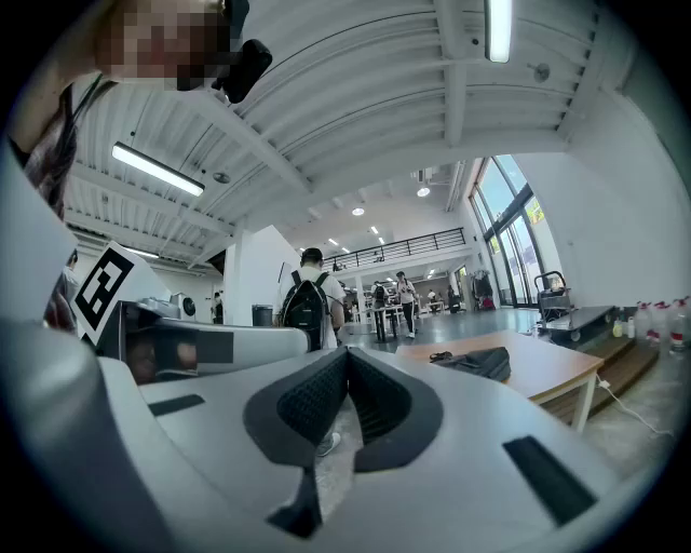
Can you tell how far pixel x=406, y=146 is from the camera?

1.65 m

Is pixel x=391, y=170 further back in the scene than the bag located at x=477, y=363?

yes

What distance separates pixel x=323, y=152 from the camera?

1.69 m

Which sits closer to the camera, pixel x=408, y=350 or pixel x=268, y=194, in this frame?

pixel x=408, y=350

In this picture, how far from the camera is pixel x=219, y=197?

2.03 m

